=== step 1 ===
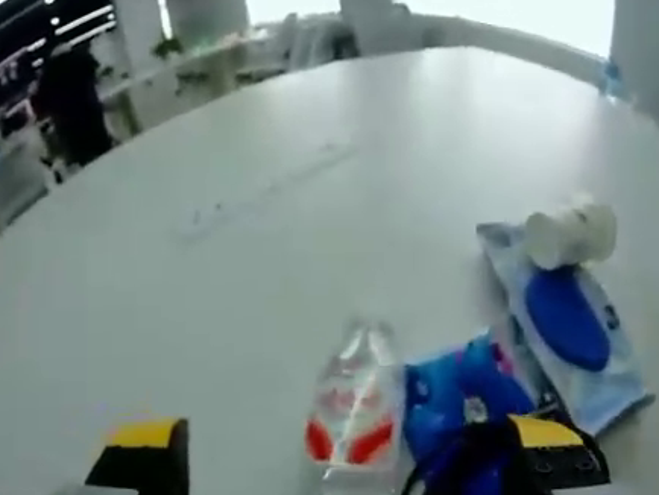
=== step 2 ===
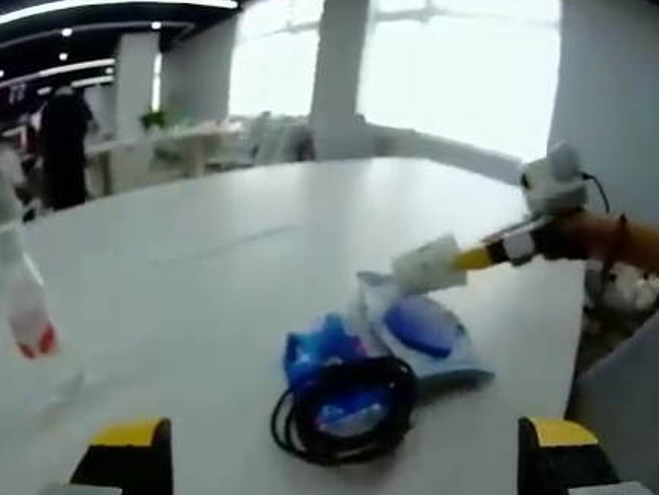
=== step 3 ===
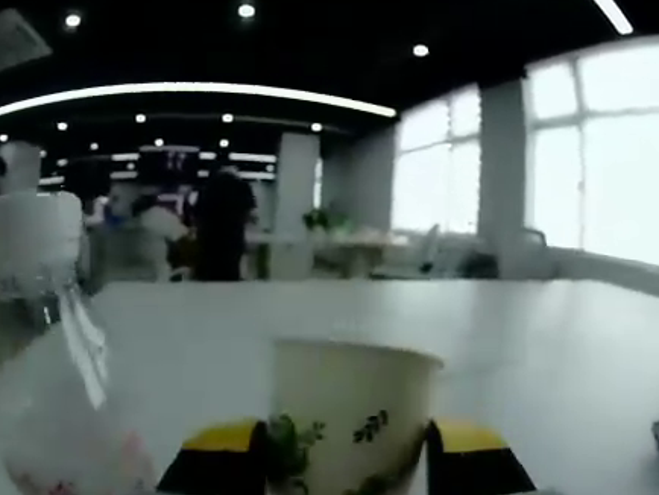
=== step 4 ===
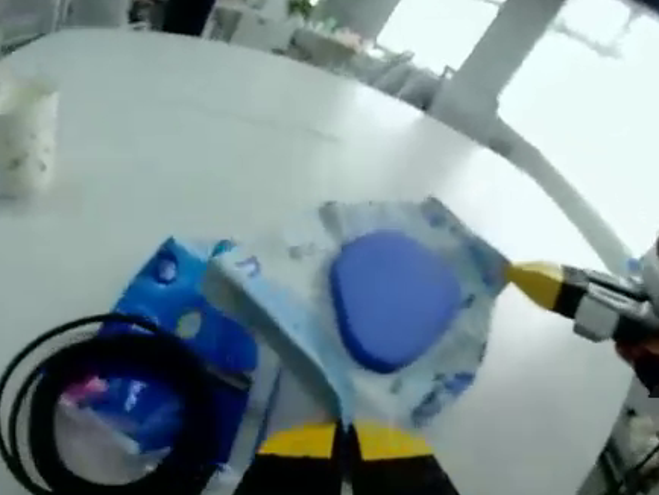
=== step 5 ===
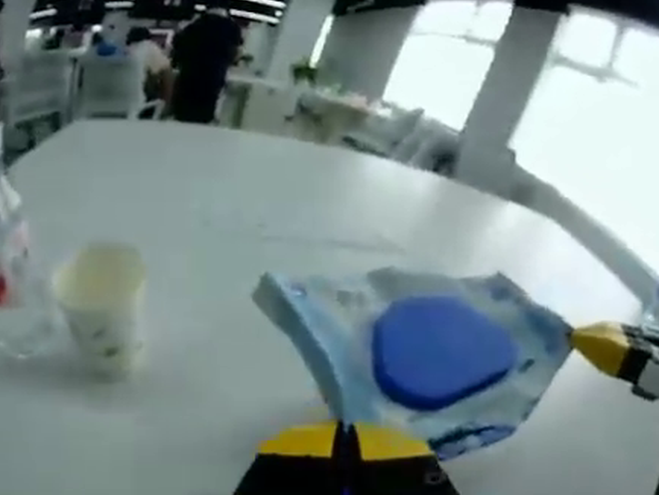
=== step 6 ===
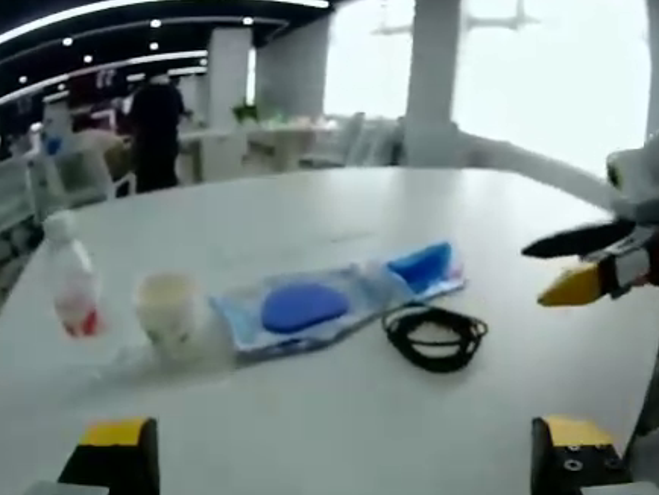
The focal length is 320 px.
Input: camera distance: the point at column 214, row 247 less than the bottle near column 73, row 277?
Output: nope
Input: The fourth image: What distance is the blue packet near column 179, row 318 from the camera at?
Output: 163 mm
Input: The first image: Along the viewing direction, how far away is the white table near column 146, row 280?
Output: 309 mm
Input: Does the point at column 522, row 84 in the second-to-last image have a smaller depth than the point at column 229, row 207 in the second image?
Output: nope
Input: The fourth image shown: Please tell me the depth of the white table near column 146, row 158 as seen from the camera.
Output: 266 mm
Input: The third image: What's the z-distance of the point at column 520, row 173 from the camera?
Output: 2533 mm
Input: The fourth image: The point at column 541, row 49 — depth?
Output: 1902 mm
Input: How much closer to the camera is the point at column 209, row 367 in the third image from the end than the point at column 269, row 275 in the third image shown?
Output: 2829 mm
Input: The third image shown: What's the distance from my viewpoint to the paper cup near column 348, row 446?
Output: 78 mm
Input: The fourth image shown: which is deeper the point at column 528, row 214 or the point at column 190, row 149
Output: the point at column 528, row 214
